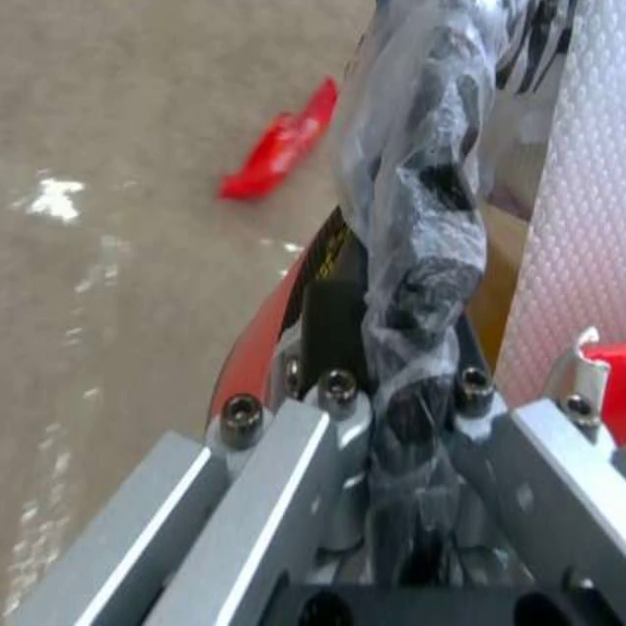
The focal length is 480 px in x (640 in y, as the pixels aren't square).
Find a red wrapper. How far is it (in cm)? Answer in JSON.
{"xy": [282, 142], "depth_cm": 58.4}
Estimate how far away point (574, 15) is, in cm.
10.6
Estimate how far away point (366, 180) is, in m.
0.10
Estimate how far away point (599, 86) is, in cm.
11.1
